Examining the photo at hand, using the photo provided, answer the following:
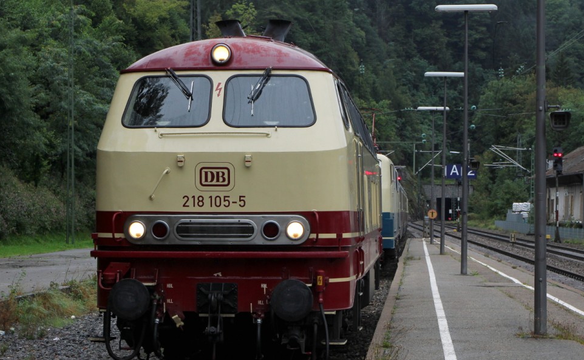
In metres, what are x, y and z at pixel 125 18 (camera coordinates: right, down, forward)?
(-14.75, -14.29, 78.53)

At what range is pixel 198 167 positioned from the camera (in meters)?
8.06

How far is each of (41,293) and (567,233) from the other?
44.2 meters

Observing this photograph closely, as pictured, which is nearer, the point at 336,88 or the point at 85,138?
the point at 336,88

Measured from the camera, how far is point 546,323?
1135cm

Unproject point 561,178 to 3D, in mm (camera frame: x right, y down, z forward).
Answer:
(20809, -92, 69301)

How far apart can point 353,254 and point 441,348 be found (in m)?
2.42

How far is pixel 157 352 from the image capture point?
8.16m

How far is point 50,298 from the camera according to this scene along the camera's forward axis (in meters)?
14.6

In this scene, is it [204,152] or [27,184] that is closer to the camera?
[204,152]

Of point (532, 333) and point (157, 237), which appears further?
point (532, 333)

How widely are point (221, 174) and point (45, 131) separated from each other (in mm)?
33090

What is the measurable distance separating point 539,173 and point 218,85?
17.5 feet

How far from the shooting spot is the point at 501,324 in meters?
12.6

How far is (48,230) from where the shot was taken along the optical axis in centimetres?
3792

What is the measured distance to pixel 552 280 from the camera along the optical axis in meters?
23.8

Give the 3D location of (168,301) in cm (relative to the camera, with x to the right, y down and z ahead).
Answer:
(-112, 110, 802)

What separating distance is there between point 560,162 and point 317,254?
921 inches

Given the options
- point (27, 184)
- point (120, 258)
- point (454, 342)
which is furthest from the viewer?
point (27, 184)

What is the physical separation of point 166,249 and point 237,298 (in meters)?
0.78

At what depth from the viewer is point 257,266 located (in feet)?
26.2

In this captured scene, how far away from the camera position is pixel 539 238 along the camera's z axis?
11767mm

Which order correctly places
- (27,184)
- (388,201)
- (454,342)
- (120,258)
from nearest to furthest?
(120,258)
(454,342)
(388,201)
(27,184)
